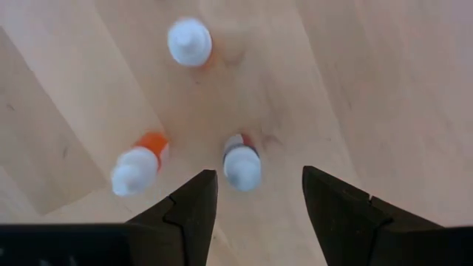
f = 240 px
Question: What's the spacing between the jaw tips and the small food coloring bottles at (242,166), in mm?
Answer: 12 millimeters

